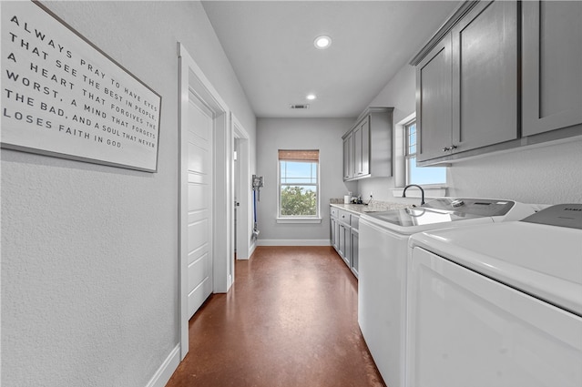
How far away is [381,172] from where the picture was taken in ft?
10.4

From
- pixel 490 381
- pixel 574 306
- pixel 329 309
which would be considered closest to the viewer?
pixel 574 306

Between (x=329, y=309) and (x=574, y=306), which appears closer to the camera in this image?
(x=574, y=306)

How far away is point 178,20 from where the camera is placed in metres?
1.44

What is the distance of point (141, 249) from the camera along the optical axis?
3.64ft

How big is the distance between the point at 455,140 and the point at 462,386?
1358mm

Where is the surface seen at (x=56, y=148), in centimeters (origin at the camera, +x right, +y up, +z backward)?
(-73, 14, -69)

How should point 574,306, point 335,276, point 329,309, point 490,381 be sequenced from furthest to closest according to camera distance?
1. point 335,276
2. point 329,309
3. point 490,381
4. point 574,306

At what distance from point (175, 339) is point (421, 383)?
54.6 inches

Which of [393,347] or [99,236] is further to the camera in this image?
[393,347]

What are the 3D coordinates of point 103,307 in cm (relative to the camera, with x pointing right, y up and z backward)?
(-75, -46, -89)

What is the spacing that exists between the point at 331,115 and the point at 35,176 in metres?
4.43

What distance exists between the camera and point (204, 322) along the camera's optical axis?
192cm

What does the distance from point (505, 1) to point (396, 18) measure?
3.40 feet

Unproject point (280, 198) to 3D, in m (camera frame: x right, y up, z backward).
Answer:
(-0.21, -0.10, -4.79)

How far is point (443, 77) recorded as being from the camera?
1.57 m

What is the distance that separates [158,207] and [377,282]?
1.37 m

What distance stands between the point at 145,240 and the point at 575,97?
195cm

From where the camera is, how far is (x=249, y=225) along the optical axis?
3794 millimetres

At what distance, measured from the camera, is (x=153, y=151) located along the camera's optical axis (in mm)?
1157

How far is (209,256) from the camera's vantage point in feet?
7.83

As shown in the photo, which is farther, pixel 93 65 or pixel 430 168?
pixel 430 168

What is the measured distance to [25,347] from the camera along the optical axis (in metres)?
0.64
